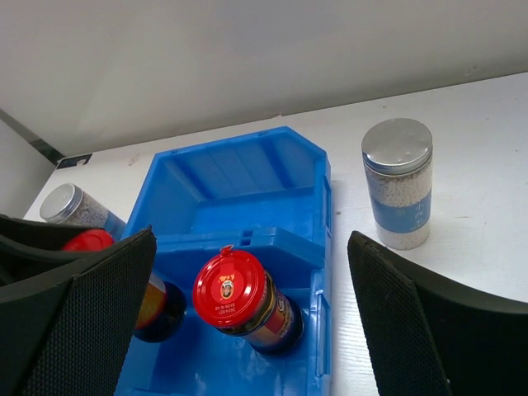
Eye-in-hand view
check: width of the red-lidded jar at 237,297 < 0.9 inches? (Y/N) N.
